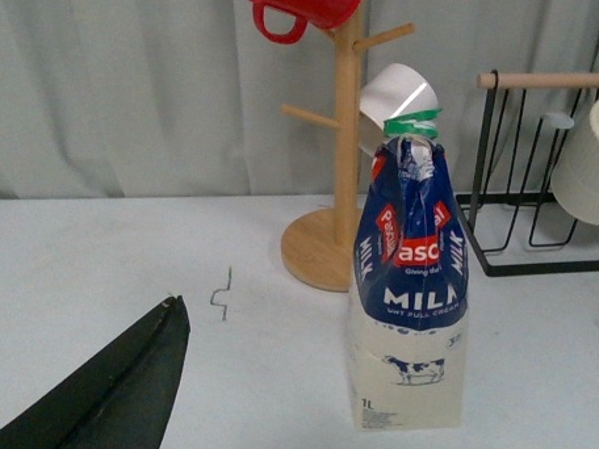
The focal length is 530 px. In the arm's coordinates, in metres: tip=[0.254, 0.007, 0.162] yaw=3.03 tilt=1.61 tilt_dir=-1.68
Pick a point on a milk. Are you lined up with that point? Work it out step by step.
Milk: pixel (407, 302)
Going straight down, the gripper lands: below the picture
Gap right in the picture ~ 0.029 m
Gap up in the picture ~ 0.138 m
Picture right, in the arm's axes = (cos(yaw), sin(yaw)) = (cos(3.03), sin(3.03)) = (-0.994, 0.111)
Picture up, in the arm's axes = (-sin(yaw), cos(yaw)) = (-0.111, -0.994)
Move = gap right * picture right + gap up * picture up = 0.029 * (-0.994, 0.111) + 0.138 * (-0.111, -0.994) = (-0.044, -0.134) m
New position = tip + move = (0.254, 0.007) + (-0.044, -0.134) = (0.210, -0.127) m
Distance to move = sqrt((-0.044)**2 + (-0.134)**2) = 0.141 m
Lined up (within 0.02 m)? 0.141 >= 0.02, so no
